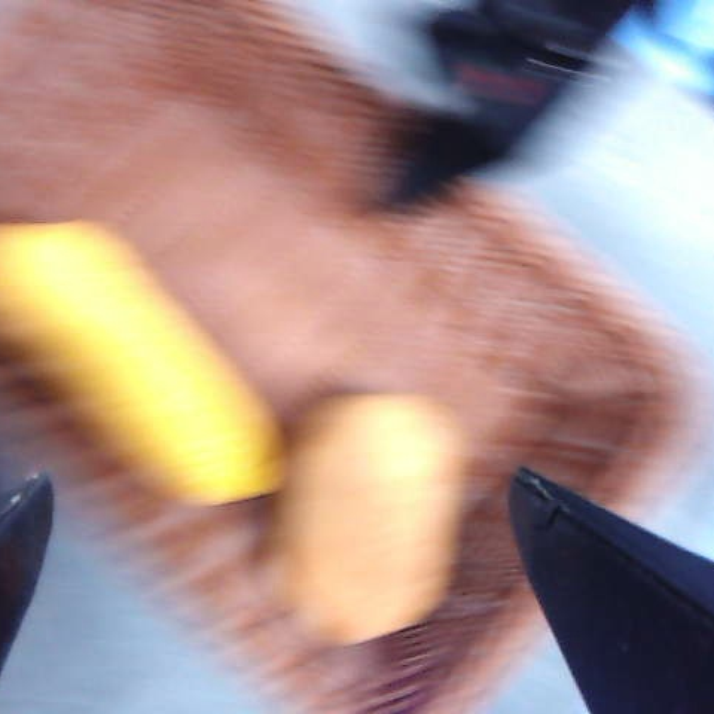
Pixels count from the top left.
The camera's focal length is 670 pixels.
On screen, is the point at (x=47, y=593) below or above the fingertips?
below
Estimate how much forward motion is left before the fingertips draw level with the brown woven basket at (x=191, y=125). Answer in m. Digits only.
0.247
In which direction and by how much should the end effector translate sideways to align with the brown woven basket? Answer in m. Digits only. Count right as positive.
-0.047
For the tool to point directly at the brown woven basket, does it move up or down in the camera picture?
up
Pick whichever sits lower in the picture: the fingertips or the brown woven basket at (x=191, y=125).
the fingertips
